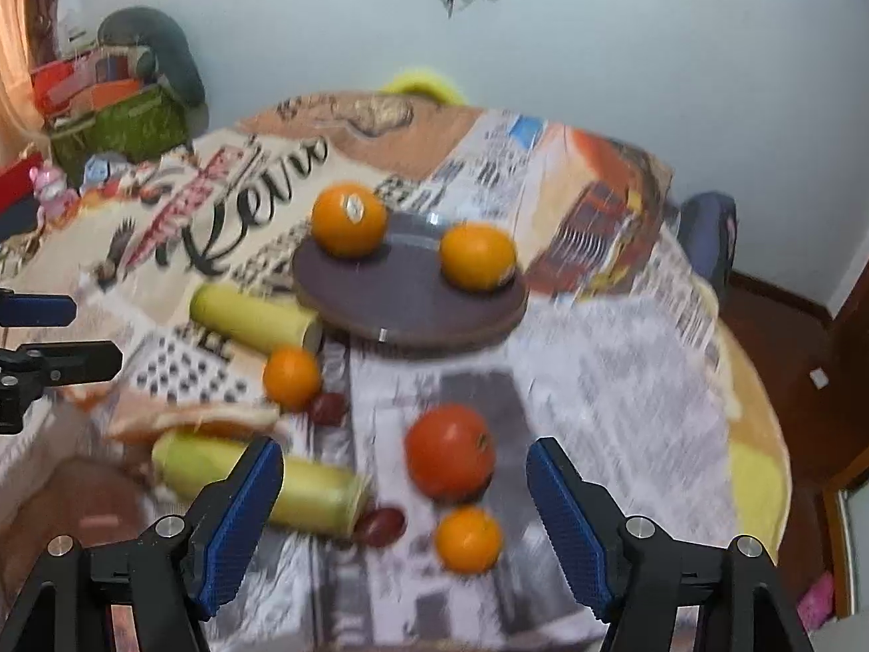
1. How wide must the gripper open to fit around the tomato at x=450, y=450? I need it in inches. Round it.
The span of the tomato at x=450, y=450 from edge to edge is 2 inches.
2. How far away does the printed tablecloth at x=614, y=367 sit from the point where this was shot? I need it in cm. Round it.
Along the camera's viewing axis, the printed tablecloth at x=614, y=367 is 28 centimeters out.
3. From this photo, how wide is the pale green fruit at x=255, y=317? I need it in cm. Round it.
A gripper closing on the pale green fruit at x=255, y=317 needs an opening of about 4 centimeters.
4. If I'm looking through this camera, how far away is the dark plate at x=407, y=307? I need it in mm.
The range from the camera to the dark plate at x=407, y=307 is 315 millimeters.
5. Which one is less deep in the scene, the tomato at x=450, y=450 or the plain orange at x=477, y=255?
Of the tomato at x=450, y=450 and the plain orange at x=477, y=255, the one in front from the camera's view is the tomato.
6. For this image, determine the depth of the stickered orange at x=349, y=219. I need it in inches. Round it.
The distance from the camera to the stickered orange at x=349, y=219 is 12 inches.
